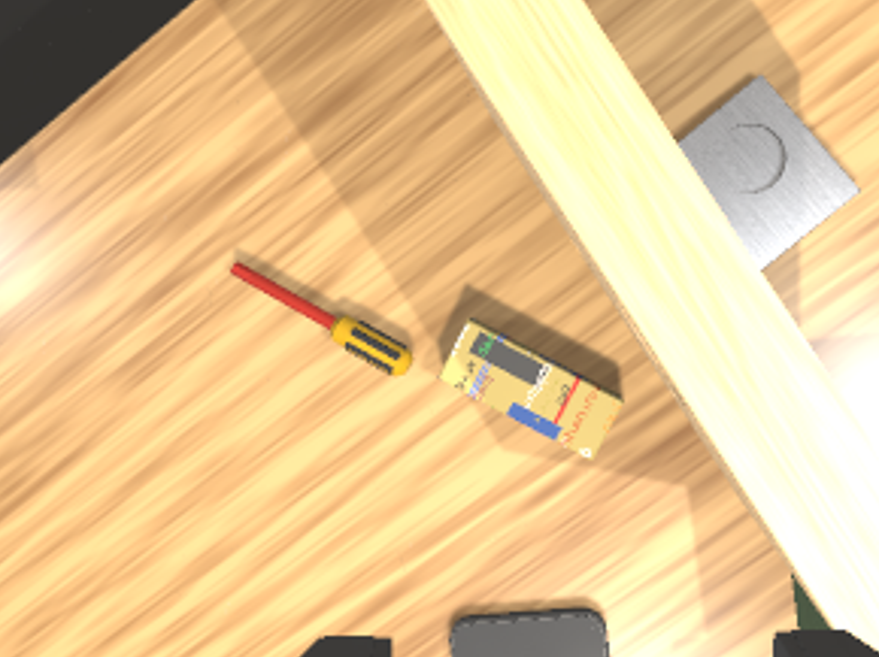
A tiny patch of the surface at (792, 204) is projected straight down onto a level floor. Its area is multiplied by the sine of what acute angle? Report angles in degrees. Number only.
90
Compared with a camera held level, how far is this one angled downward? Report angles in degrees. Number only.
80
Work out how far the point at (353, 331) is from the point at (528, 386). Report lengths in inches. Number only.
3
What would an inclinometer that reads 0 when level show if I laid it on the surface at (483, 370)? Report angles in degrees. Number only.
0
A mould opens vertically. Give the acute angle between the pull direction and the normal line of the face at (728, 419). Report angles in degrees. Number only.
0
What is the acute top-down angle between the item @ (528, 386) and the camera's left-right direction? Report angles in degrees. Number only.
27
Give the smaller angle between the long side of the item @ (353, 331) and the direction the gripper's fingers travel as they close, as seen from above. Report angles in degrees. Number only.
29
